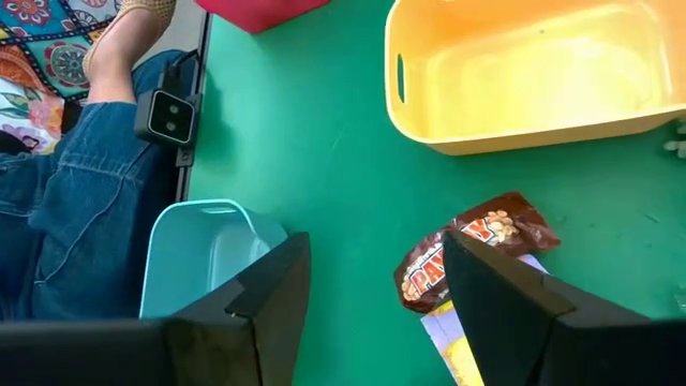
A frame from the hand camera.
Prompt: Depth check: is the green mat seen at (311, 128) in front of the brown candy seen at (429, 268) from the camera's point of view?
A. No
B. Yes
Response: A

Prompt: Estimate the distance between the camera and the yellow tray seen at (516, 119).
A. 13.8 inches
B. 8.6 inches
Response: B

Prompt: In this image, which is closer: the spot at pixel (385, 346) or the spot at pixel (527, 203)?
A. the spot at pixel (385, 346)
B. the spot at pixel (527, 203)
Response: B

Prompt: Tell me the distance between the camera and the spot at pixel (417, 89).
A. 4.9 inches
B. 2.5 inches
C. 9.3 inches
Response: C

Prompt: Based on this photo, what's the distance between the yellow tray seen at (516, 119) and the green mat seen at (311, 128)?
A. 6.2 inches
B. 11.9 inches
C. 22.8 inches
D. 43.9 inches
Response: A

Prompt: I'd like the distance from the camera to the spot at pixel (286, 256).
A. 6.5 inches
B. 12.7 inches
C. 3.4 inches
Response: C

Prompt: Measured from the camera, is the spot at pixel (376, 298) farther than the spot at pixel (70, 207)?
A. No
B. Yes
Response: A

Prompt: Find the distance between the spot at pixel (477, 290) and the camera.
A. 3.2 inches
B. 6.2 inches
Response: A

